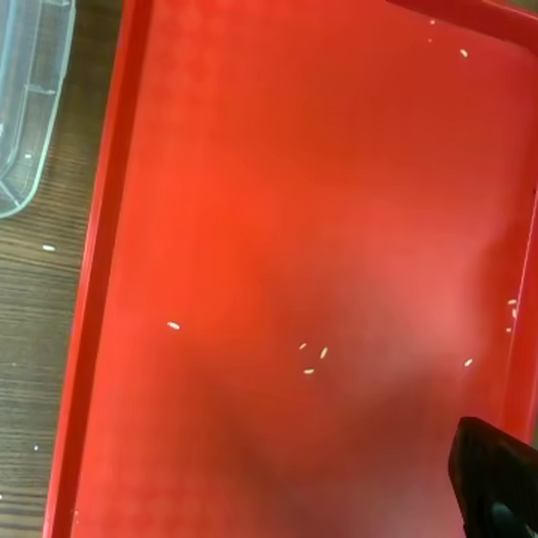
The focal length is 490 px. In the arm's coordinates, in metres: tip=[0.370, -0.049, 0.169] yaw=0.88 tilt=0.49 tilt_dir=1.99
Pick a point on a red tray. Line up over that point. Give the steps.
Red tray: pixel (339, 163)
Where the gripper would land: (143, 323)
Gap right in the image ≈ 0.116 m
Gap up in the image ≈ 0.093 m
Image right, in the arm's axes = (cos(yaw), sin(yaw)) = (cos(0.88), sin(0.88)) = (0.637, 0.771)
Image up, in the arm's axes = (-sin(yaw), cos(yaw)) = (-0.771, 0.637)
Move = gap right · image right + gap up · image up = 0.116 · (0.637, 0.771) + 0.093 · (-0.771, 0.637) = (0.002, 0.149) m
Target = tip + move = (0.370, -0.049) + (0.002, 0.149) = (0.372, 0.100) m
Length of the move = √(0.002² + 0.149²) = 0.149 m
Lined up already (within 0.02 m)? 0.149 ≥ 0.02, so no
